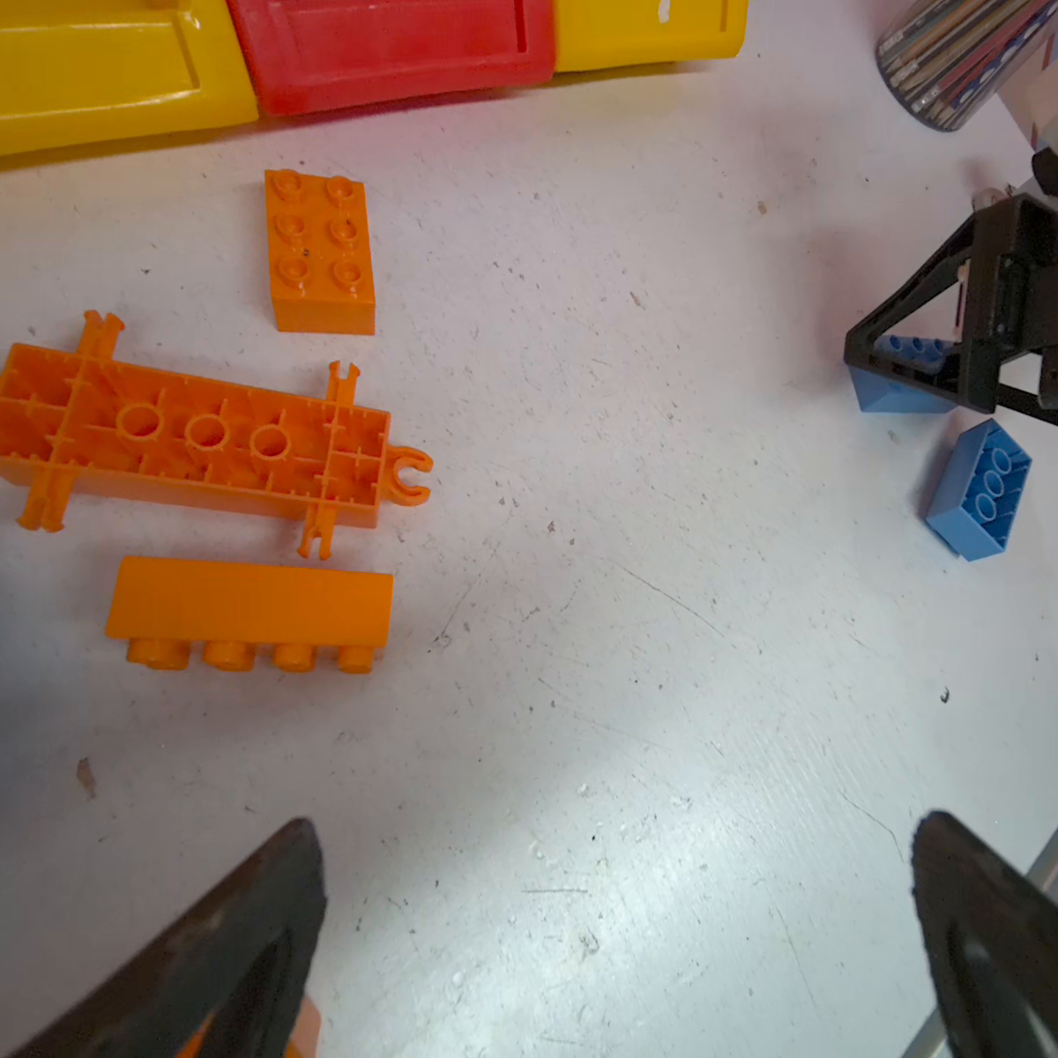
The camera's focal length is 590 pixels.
When painting this scene from back to front, would the blue brick at (972, 512) be painted after the jagged orange assembly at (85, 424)? Answer: no
Reading the photo as a north-up map, which of the jagged orange assembly or the orange brick at (314, 207) would you reach first when walking in from its northern edge? Answer: the orange brick
Compared with the left side of the image, does the right side show more or less of the jagged orange assembly? Answer: less
A person faces the camera. To push the orange brick at (314, 207) toward the jagged orange assembly, which way should they slide it, their right or left? Answer: right
Which way would a fan aimed from the orange brick at (314, 207) at the blue brick at (972, 512) push the air, left or right as seen by the camera? Answer: right
In OpenGL-style texture coordinates with v = 0 at the bottom of the image, which has the greater v, the blue brick at (972, 512) or the orange brick at (314, 207)? Answer: the orange brick
